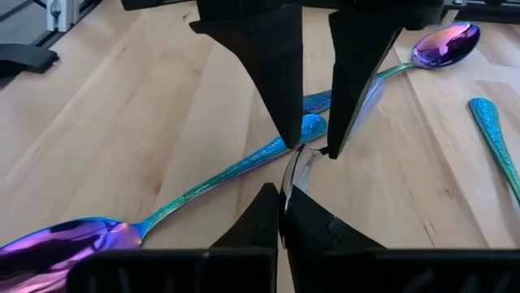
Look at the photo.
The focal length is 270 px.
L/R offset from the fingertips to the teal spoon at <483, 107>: Right by 171 millimeters
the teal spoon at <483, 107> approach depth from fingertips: 115 millimeters
